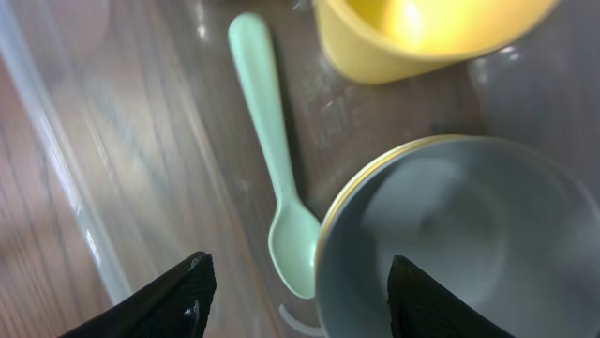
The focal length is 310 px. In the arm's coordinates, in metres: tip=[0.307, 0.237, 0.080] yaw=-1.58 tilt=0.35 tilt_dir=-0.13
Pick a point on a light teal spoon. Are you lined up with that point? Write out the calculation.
Light teal spoon: at (294, 225)
Going straight down, the gripper lands at: (291, 214)
Gap right in the image ~ 0.002 m
Gap up in the image ~ -0.007 m
Image right, in the arm's axes = (cos(yaw), sin(yaw)) = (cos(-1.58), sin(-1.58)) = (-0.009, -1.000)
Image up, in the arm's axes = (-sin(yaw), cos(yaw)) = (1.000, -0.009)
Move = gap right * image right + gap up * image up = 0.002 * (-0.009, -1.000) + (-0.007) * (1.000, -0.009) = (-0.007, -0.002) m
Target = tip + move = (0.307, 0.237) + (-0.007, -0.002) = (0.300, 0.235) m
Distance to move = sqrt((-0.007)**2 + (-0.002)**2) = 0.007 m
Lined up (within 0.02 m)? 0.007 < 0.02, so yes
